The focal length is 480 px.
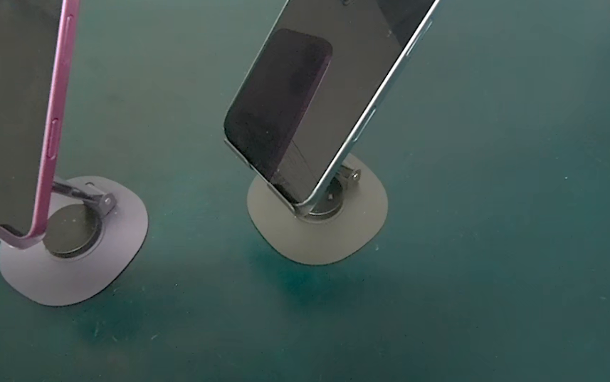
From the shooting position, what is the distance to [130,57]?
0.39m

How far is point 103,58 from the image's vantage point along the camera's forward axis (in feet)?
1.28

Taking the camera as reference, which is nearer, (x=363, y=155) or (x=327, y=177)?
(x=327, y=177)

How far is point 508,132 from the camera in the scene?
0.34 metres

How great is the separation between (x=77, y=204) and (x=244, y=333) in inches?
5.19

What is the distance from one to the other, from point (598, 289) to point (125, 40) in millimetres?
380

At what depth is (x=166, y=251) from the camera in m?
0.28

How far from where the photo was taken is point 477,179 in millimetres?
312

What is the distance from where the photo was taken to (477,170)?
0.32 metres

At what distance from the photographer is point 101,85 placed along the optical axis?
371 millimetres

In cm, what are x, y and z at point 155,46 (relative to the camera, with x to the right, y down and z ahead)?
(-12.5, -11.3, 39.7)

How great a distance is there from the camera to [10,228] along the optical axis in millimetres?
218

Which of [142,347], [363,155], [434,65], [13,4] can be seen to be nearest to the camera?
[13,4]

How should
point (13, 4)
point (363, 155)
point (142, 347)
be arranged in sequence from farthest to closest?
point (363, 155) > point (142, 347) > point (13, 4)

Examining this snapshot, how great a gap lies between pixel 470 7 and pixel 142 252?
1.100 ft

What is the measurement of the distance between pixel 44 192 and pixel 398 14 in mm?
173

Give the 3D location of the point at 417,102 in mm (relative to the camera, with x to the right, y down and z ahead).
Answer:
(81, -60, 354)

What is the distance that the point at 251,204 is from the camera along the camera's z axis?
11.74 inches

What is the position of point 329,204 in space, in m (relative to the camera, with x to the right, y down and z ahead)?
(0.015, 0.008, 0.293)

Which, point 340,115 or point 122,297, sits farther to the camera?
point 122,297

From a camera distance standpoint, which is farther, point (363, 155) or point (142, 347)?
point (363, 155)

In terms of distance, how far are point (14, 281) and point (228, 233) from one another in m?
0.12

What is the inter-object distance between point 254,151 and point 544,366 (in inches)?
6.87
